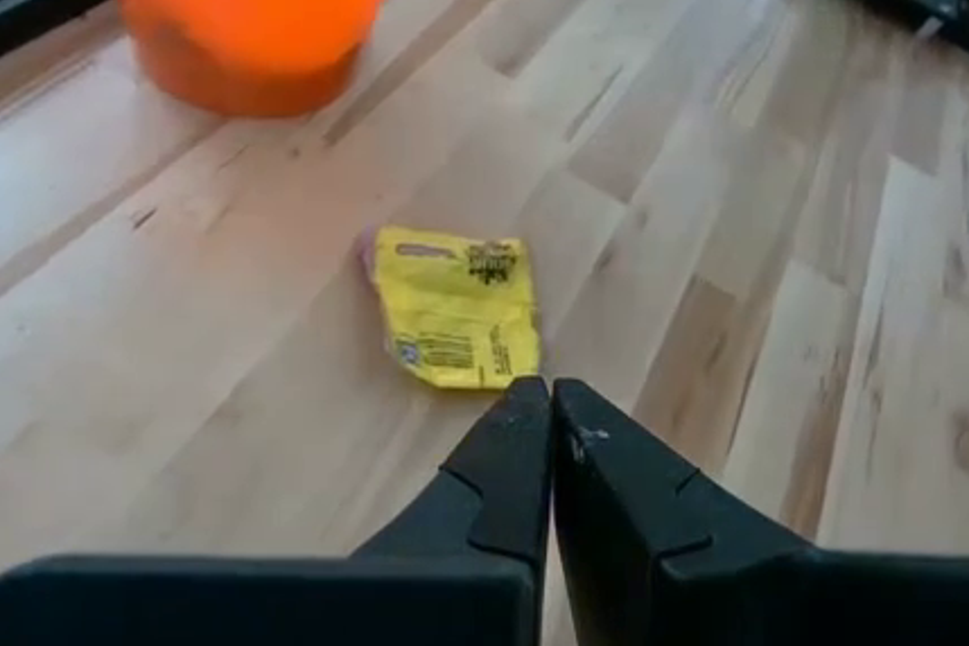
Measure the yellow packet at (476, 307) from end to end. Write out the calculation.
Real span ≈ 6.5 cm
Edges: (382, 307), (534, 307)
Apparent span = 534 - 382 = 152 px
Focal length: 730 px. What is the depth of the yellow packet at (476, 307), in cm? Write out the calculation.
Distance = focal length × real span / apparent span = 730 × 6.5 / 152 = 31.2 cm
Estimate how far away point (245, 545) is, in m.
0.235
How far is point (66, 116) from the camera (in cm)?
31.5
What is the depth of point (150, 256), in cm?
28.7
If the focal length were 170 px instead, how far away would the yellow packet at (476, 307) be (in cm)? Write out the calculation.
Distance = focal length × real span / apparent span = 170 × 6.5 / 152 = 7.3 cm
